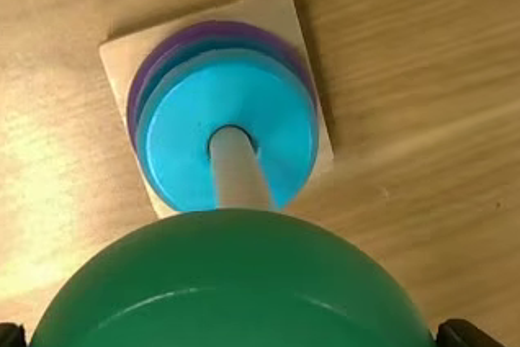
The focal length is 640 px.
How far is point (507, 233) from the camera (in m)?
0.32
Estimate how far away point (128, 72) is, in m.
0.27
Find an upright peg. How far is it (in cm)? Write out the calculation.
Pixel: (234, 169)
Edge pixels: (214, 176), (258, 165)
Span in pixels = sqrt((258 - 214)^2 + (176 - 165)^2) = 45 px
Real span: about 1.3 cm
Distance = focal length * real span / span in pixels = 640 * 1.3 / 45 = 18.5 cm
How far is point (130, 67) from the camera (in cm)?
27.1
